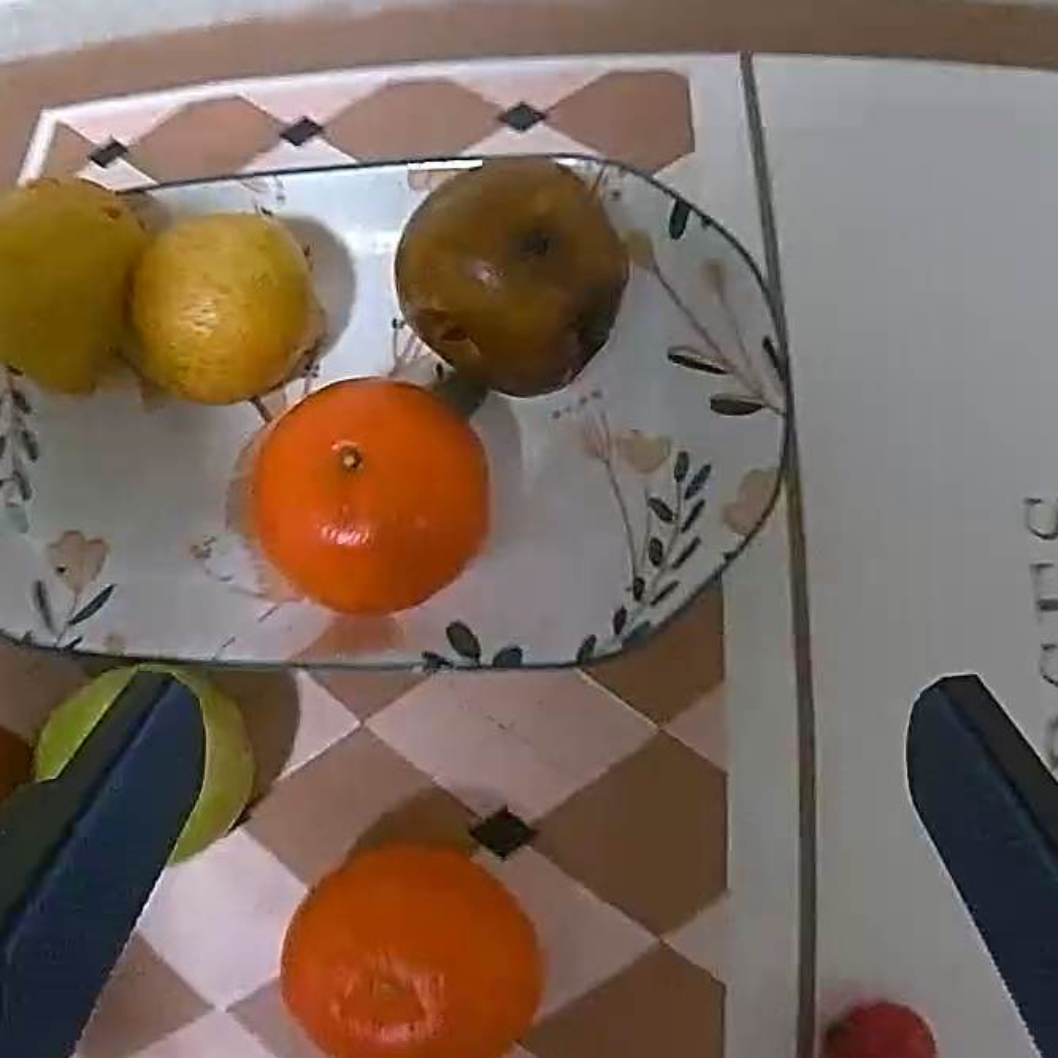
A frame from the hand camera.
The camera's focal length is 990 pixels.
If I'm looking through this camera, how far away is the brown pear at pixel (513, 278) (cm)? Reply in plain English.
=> The camera is separated from the brown pear at pixel (513, 278) by 23.8 cm.
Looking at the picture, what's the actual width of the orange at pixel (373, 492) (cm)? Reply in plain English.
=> The breadth of the orange at pixel (373, 492) is about 6.3 cm.
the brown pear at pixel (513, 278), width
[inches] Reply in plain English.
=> For the brown pear at pixel (513, 278), the width is 2.3 in.
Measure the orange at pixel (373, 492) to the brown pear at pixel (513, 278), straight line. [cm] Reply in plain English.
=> Measured in 3D, the distance from the orange at pixel (373, 492) to the brown pear at pixel (513, 278) is 6.2 cm.
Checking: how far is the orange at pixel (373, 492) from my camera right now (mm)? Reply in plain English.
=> The z-distance from the camera to the orange at pixel (373, 492) is 232 mm.
